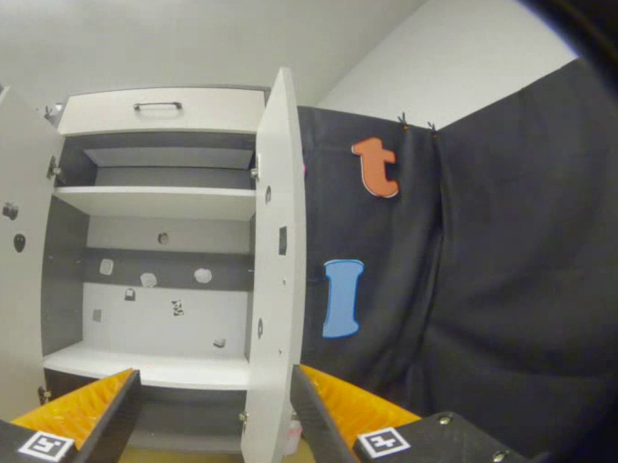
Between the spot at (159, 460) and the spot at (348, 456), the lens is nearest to the spot at (348, 456).
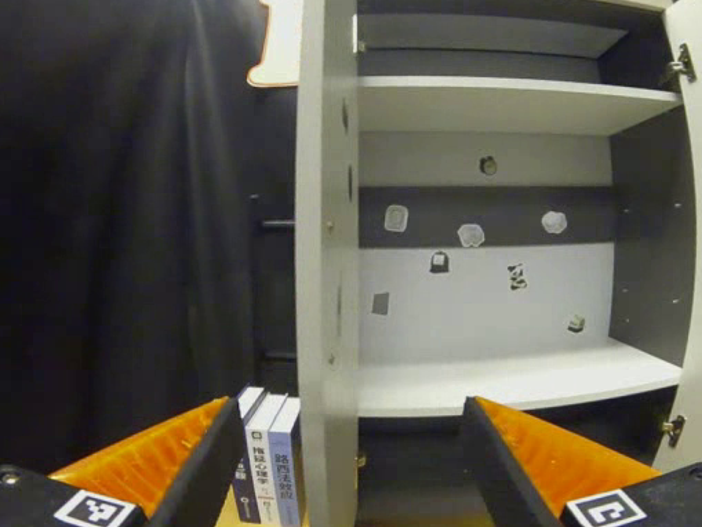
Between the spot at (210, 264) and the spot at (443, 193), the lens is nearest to the spot at (443, 193).
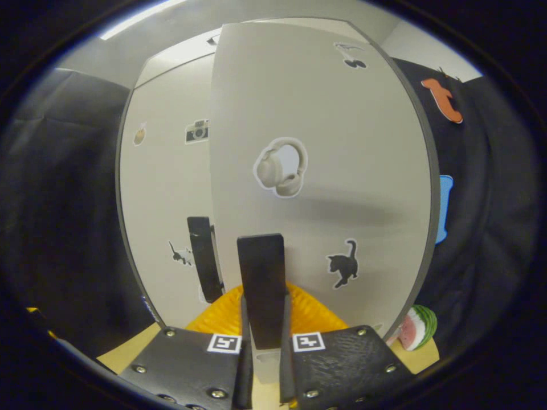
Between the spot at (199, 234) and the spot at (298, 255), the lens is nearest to the spot at (298, 255).
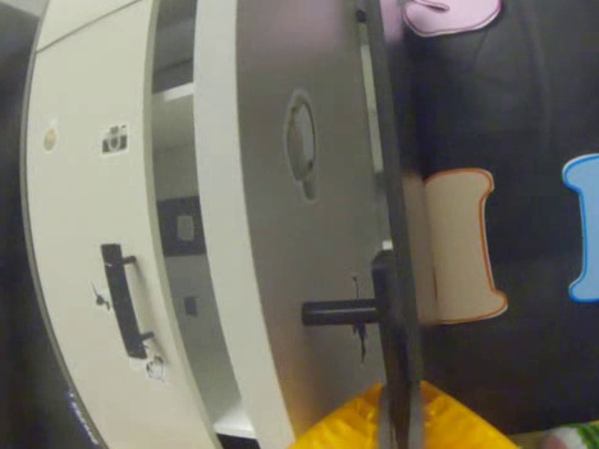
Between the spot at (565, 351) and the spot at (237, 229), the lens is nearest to the spot at (237, 229).
